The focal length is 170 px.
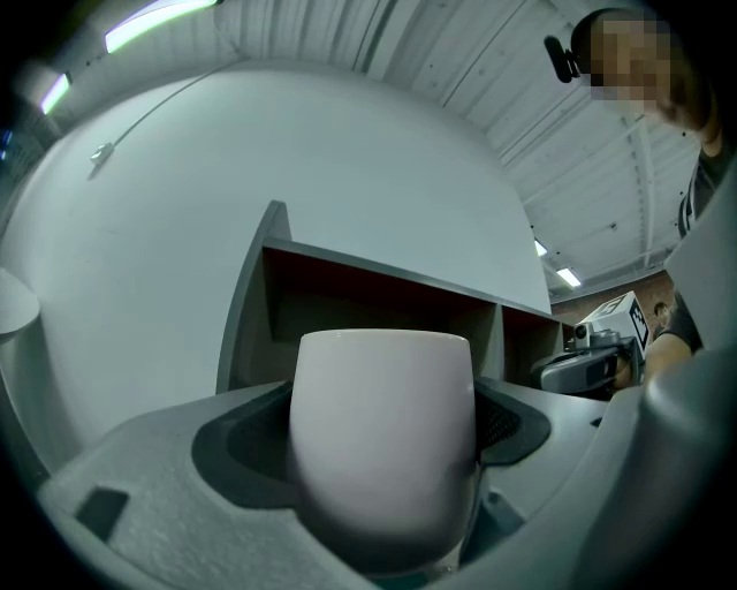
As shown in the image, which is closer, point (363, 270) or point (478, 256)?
point (363, 270)

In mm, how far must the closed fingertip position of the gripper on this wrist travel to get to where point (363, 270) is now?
96

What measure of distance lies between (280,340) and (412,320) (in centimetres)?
22.5

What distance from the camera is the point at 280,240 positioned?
14.4cm

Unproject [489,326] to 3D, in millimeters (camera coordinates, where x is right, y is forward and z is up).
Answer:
(173, 223, -47)

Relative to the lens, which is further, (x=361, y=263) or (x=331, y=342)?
(x=361, y=263)

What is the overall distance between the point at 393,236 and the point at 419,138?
0.54 metres

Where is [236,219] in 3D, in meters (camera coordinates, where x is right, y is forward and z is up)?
(-0.256, 0.268, 0.143)

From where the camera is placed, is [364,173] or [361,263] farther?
[364,173]

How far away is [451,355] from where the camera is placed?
0.06 meters

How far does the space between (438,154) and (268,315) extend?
0.77m

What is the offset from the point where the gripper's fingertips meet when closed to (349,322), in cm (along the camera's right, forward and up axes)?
(-4.3, 16.7, 0.9)

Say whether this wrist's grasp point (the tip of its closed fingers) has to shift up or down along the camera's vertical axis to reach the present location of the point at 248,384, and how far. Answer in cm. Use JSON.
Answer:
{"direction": "down", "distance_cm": 3.8}

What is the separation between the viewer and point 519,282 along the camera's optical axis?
1.630 feet

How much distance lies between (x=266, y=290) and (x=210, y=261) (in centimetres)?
18.6

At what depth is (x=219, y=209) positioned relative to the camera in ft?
0.85

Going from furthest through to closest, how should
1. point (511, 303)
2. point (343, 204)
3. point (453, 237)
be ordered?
point (453, 237) → point (343, 204) → point (511, 303)

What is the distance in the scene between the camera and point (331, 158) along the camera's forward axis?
0.37m

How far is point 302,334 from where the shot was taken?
9.77 inches

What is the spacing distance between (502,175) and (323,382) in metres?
1.29

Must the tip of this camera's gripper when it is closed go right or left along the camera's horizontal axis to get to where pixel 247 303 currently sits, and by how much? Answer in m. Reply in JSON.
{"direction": "left", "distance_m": 0.111}

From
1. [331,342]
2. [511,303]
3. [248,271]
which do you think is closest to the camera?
[331,342]

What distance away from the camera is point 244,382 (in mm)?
135

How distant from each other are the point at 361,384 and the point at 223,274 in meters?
0.31

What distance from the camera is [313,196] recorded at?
330 mm

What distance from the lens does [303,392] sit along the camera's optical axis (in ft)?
0.21

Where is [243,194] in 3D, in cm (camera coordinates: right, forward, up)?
(-26.4, 28.3, 20.8)
